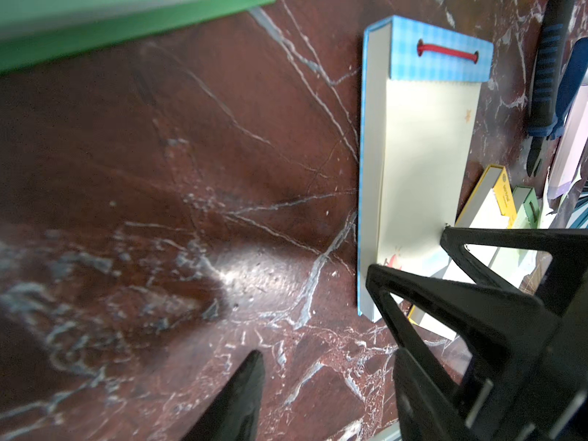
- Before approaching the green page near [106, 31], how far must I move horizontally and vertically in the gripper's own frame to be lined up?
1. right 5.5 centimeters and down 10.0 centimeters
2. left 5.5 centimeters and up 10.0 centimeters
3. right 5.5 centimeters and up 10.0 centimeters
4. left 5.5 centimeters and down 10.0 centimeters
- 2
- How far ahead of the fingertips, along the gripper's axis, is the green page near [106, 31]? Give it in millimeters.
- 13 millimeters
